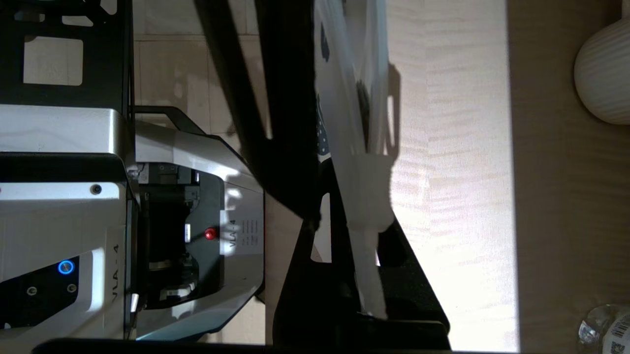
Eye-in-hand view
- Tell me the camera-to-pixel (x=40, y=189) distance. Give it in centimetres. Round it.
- Around 35 cm.
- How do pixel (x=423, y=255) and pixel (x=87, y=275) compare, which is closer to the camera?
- It looks like pixel (x=423, y=255) is nearer.
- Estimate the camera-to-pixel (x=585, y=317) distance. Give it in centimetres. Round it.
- Approximately 28 cm.
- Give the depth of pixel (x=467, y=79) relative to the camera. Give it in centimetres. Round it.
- I'd estimate 27 cm.
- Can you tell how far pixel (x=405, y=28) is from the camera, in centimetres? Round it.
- It's about 27 cm away.
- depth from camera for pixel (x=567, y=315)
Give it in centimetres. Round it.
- 27 cm or so.
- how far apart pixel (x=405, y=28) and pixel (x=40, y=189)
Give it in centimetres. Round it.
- 41 cm
